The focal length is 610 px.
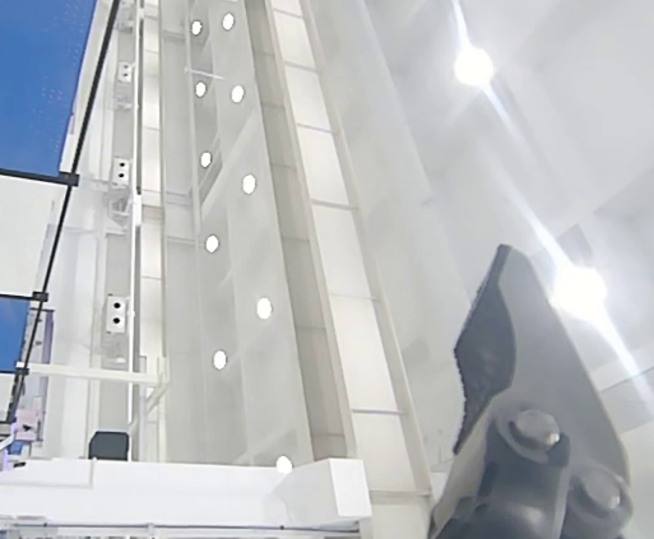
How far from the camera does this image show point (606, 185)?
15.629 feet

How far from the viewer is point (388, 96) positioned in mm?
6221

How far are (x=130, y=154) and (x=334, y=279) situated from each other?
11.257 ft

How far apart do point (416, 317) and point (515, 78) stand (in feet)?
7.456

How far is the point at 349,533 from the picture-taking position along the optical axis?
19.020ft

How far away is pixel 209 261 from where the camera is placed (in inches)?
310.05

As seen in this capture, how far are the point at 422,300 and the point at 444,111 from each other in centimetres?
175.3

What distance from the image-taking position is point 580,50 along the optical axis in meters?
4.842

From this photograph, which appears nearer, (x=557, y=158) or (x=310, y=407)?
(x=557, y=158)

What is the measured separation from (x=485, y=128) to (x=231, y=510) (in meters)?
4.083

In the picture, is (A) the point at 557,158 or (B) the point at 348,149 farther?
(B) the point at 348,149

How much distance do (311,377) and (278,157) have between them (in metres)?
2.544

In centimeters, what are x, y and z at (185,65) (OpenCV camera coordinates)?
(-195.5, -291.8, 834.2)

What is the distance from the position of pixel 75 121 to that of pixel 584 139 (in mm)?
3693

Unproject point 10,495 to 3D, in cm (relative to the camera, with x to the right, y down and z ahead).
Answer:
(-275.2, 203.8, 507.1)

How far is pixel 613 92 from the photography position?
4682 mm

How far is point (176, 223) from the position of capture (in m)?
7.957

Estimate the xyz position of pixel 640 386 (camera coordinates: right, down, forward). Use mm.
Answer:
(2107, 793, 4765)

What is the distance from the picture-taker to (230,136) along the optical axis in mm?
7807

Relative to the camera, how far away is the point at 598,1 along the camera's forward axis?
468.9cm
